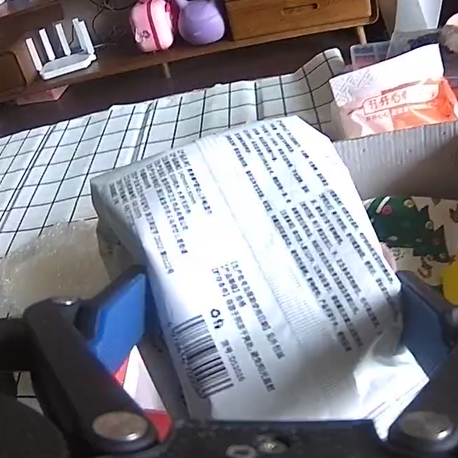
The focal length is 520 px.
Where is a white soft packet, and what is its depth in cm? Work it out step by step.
Position in the image: (276, 289)
Endpoints: (166, 339), (378, 241)
Size in pixels = √((378 − 166)² + (339 − 241)²) = 234 px
Actual size ≈ 5.8 cm
Depth = focal length × actual size ÷ size in pixels = 520 × 5.8 ÷ 234 = 12.9 cm
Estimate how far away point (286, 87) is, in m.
0.72
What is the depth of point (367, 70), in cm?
49.4
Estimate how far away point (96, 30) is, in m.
1.98
